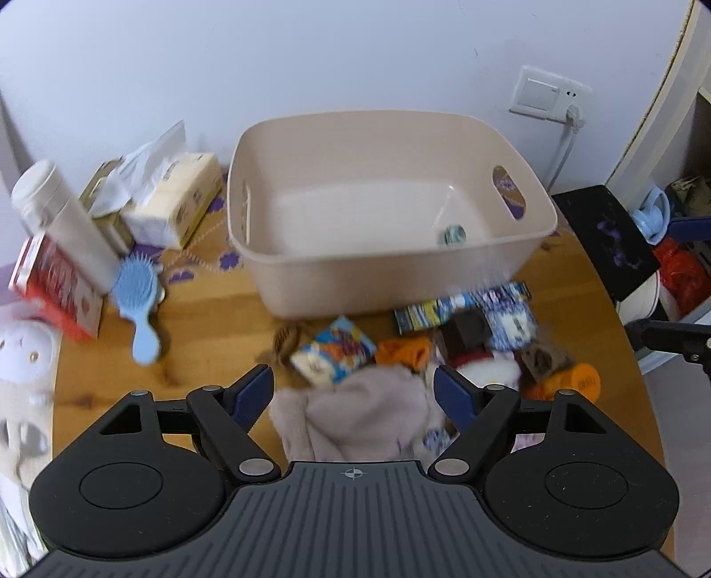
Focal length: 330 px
The camera is separated from the spot at column 325, row 415 by 9.5 inches.
The spot at column 621, row 284 and the spot at column 606, row 116 differ in depth, and the closer of them is the spot at column 606, row 116.
As far as I can tell, the spot at column 146, row 295 is 12.2 inches from the camera.
Ranking the spot at column 463, row 72 and the spot at column 398, row 435 by depth, the farther comes out as the spot at column 463, row 72.
The spot at column 528, row 98 appears at a camera distance of 14.7 inches.
The estimated distance from the spot at column 528, row 98 to the spot at column 146, row 295 is 22.3 inches.
